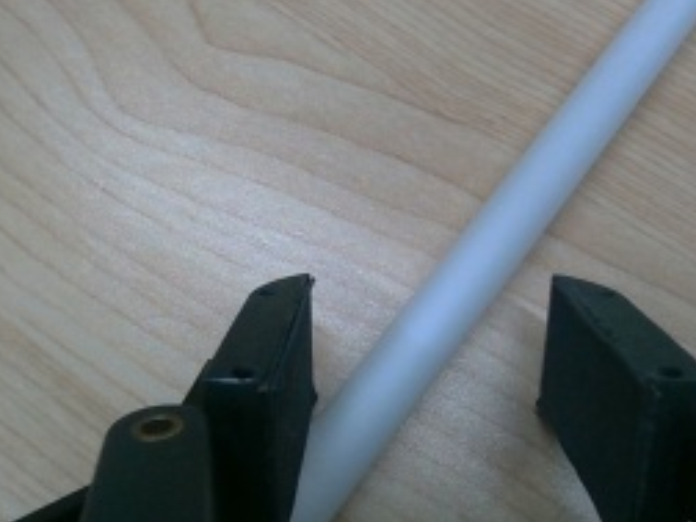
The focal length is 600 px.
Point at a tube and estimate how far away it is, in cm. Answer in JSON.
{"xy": [354, 429], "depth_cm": 10.0}
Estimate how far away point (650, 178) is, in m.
0.124
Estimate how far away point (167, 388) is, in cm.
11.1
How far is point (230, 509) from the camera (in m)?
0.070
